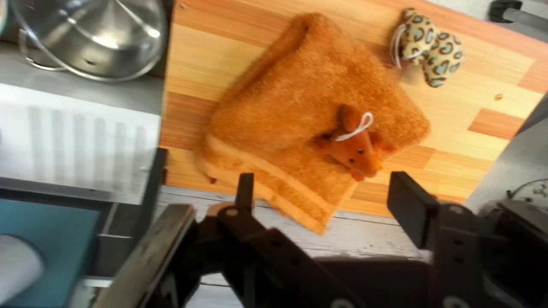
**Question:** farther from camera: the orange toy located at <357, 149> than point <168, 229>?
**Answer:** yes

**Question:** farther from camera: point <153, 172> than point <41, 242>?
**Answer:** yes

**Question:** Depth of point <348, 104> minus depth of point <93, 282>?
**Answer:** approx. 1.9 in

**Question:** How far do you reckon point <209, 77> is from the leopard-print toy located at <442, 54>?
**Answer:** approx. 8.3 in

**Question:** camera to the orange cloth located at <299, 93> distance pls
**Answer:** approx. 11.6 in

